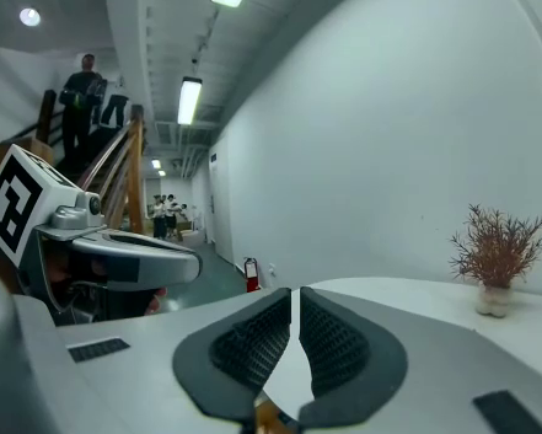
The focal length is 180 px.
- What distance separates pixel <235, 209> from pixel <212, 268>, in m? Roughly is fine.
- 1.2 m.
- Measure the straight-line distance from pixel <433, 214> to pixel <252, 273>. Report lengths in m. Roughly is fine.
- 1.7 m.
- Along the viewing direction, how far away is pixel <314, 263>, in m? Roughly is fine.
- 1.2 m.
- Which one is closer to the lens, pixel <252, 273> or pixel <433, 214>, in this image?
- Pixel <433, 214>.
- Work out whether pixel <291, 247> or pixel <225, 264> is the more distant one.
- Pixel <225, 264>.
